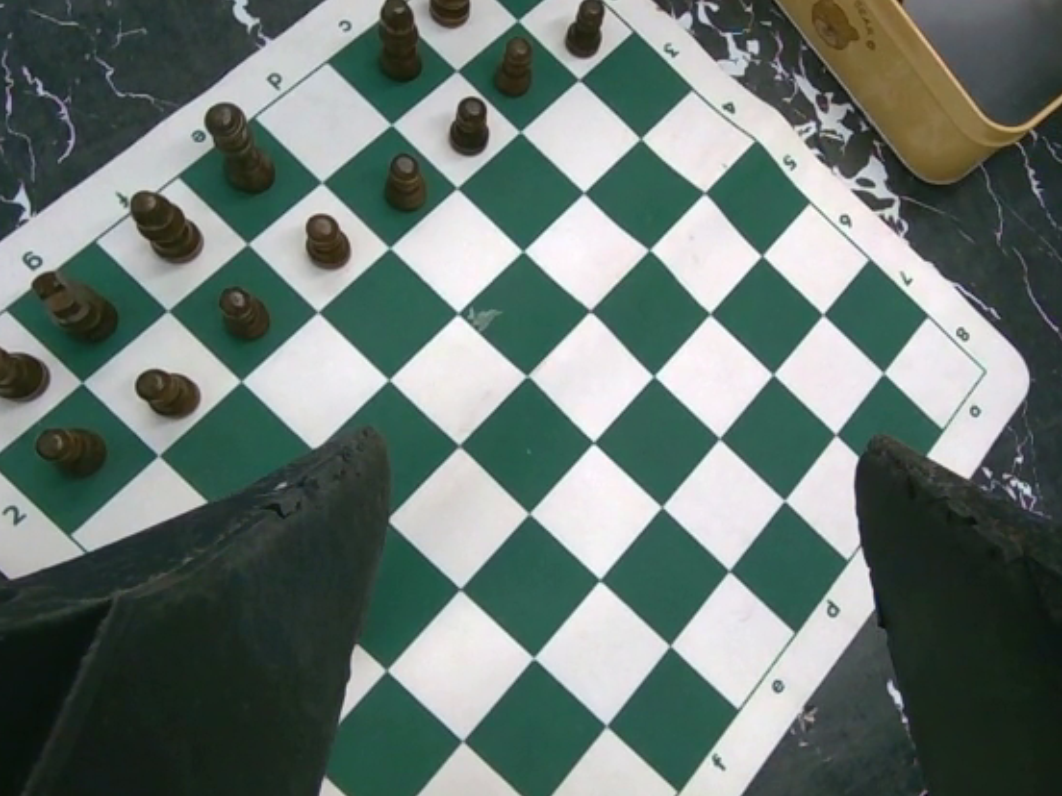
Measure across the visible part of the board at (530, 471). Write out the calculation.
Actual size ≈ 33.3 cm
Endpoints: (156, 128), (795, 714)
Size in pixels = √((795 − 156)² + (714 − 128)²) = 867 px
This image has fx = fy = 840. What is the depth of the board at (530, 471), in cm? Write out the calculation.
Depth = focal length × actual size / size in pixels = 840 × 33.3 / 867 = 32.3 cm
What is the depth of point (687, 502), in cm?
33.1
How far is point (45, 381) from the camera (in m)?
0.285
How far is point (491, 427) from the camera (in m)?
0.318
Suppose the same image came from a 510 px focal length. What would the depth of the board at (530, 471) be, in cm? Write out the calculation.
Depth = focal length × actual size / size in pixels = 510 × 33.3 / 867 = 19.6 cm
